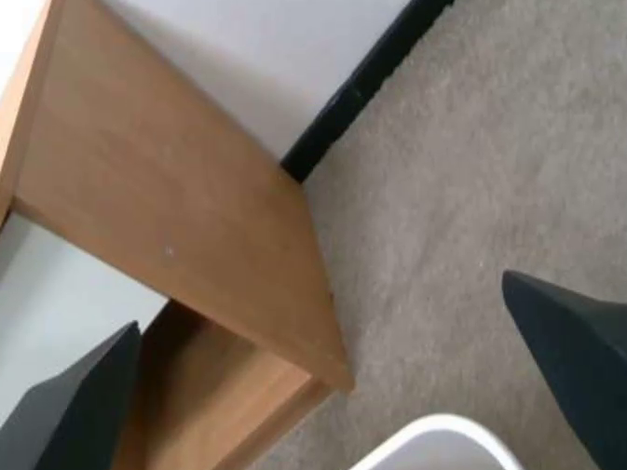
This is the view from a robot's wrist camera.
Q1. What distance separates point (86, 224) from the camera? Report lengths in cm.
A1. 36.8 cm

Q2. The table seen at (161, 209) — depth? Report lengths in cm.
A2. 45.8 cm

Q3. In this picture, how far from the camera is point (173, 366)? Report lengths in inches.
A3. 30.0 in

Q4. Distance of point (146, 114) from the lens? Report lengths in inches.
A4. 20.5 in

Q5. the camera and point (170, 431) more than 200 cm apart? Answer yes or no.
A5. No

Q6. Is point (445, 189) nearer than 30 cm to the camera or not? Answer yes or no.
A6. No

